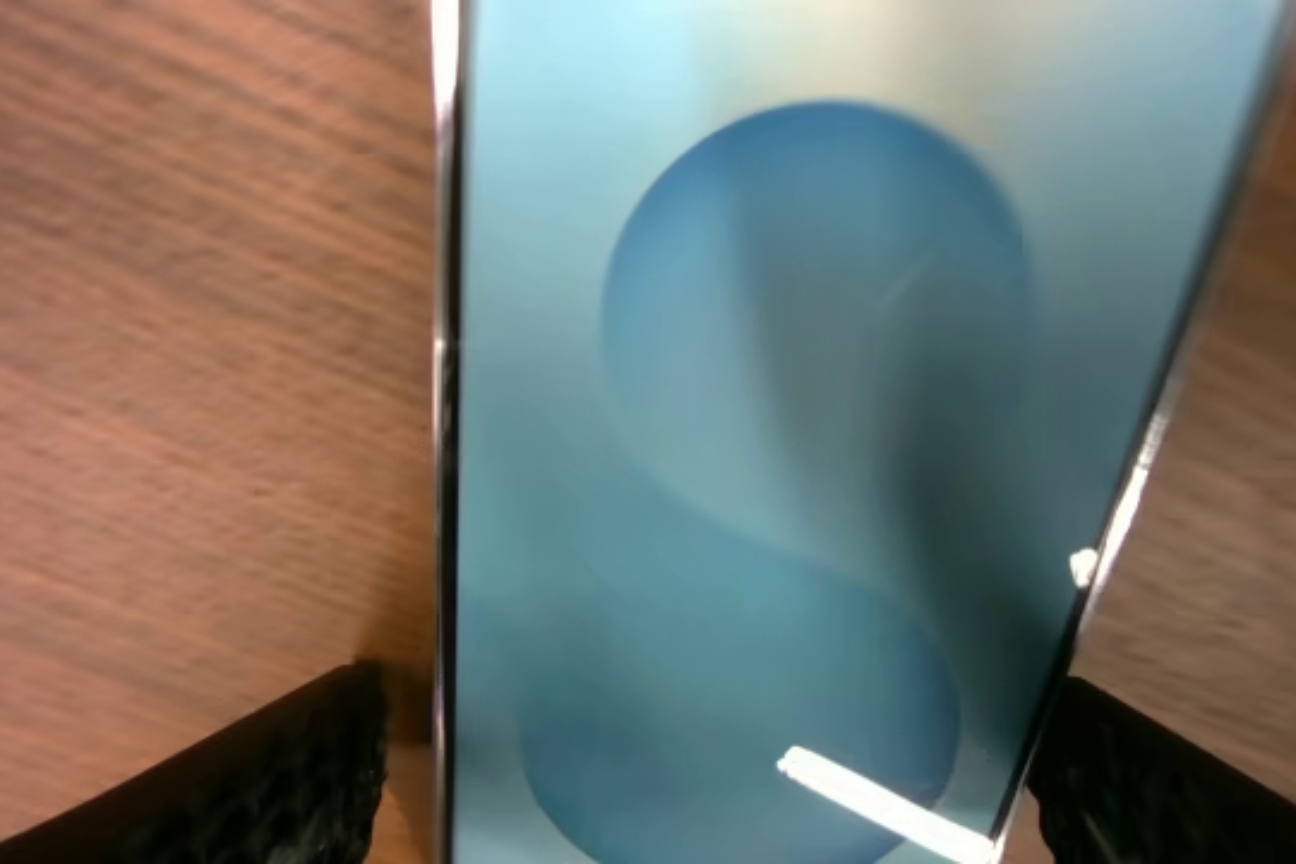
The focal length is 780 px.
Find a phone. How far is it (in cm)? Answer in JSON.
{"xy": [829, 219], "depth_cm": 7.3}
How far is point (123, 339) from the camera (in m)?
0.078
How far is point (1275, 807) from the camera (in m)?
0.064
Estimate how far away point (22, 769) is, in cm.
9.8
